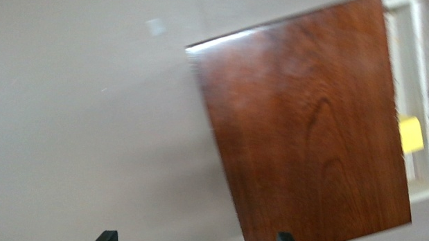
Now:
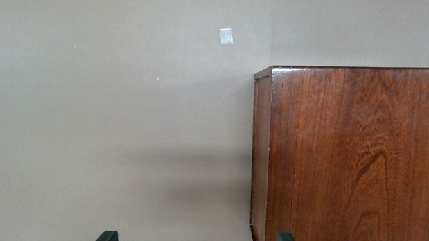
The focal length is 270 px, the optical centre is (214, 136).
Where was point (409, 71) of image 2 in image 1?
[328, 11]
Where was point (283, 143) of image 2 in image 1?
[224, 118]
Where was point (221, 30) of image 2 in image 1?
[149, 23]
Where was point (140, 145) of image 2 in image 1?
[109, 158]
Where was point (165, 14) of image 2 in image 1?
[88, 23]
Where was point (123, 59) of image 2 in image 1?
[63, 81]
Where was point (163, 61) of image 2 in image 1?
[103, 71]
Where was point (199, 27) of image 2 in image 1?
[126, 26]
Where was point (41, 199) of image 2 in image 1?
[34, 237]
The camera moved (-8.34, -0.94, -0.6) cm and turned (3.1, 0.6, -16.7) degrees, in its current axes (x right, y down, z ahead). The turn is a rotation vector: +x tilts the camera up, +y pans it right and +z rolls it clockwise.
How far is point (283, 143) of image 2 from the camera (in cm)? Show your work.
In image 1: (224, 118)
Lens distortion: small
Without the rotation = (224, 118) rotated by (-3.1, -0.6, 16.7) degrees = (224, 136)
Shift in x = 224 − 283 = -59 px
Pixels from centre = 224 − 214 = 10 px
Depth = (focal length × move right − pixels from centre × move ahead) / shift = (270 × (-8.34) − 10 × (-0.6)) / (-59) = (-2251.8 − (-6)) / (-59) = -2245.8 / (-59) = 38.1 cm
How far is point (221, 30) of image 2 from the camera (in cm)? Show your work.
In image 1: (149, 23)
Lens distortion: small
Without the rotation = (149, 23) rotated by (-3.1, -0.6, 16.7) degrees = (180, 26)
Shift in x = 180 − 221 = -41 px
Pixels from centre = 180 − 214 = -34 px
Depth = (focal length × move right − pixels from centre × move ahead) / shift = (270 × (-8.34) − (-34) × (-0.6)) / (-41) = (-2251.8 − 20.4) / (-41) = -2272.2 / (-41) = 55.4 cm
